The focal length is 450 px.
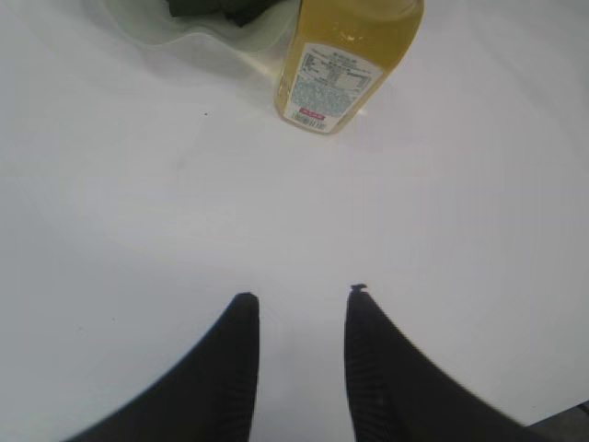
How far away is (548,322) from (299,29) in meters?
0.300

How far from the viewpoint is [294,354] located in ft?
1.067

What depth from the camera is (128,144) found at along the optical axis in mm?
324

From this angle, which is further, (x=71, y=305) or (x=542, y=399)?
(x=542, y=399)

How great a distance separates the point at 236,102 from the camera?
1.119 ft

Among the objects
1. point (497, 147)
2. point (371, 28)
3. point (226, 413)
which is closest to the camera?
point (226, 413)

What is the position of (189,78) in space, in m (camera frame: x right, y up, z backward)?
(-0.078, 0.095, -0.337)

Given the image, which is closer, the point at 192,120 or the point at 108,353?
the point at 108,353

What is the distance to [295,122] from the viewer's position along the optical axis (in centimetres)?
33.6

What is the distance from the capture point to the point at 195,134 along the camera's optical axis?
333mm

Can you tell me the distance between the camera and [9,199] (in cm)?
30.6

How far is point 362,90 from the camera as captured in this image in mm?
259

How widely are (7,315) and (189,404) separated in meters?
0.287

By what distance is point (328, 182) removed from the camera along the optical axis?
345mm

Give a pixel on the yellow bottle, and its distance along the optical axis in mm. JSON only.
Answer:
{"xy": [345, 55], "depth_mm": 228}

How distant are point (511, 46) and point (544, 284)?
0.656ft

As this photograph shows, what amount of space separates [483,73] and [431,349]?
228mm

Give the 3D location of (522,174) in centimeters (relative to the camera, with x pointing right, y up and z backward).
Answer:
(18.6, 2.6, -37.4)
